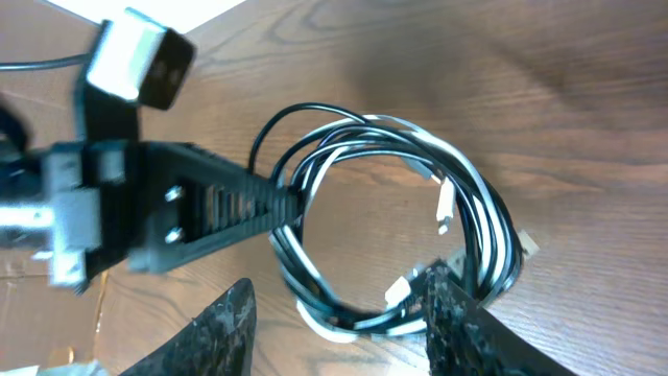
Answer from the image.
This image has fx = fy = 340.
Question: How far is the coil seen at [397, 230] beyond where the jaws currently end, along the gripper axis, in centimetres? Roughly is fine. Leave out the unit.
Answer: 23

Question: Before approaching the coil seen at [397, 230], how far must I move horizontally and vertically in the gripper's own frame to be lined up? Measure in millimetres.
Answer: right by 68; down by 119

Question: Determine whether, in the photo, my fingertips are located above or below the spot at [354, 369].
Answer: above

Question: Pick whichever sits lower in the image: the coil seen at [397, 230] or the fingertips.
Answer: the fingertips

